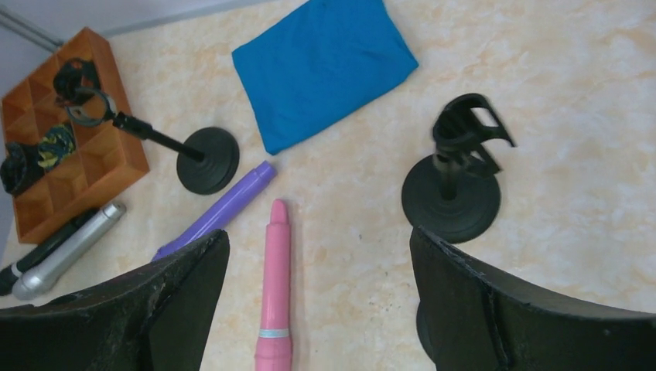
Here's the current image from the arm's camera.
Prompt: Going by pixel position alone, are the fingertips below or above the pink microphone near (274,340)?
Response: Above.

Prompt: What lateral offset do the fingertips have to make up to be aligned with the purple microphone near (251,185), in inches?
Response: Left: 4.1 inches.

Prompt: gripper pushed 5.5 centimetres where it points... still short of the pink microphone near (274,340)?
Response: No.

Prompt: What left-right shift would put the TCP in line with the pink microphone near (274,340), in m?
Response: Left: 0.061 metres.

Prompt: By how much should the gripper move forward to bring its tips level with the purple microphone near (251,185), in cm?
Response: 22.8 centimetres.

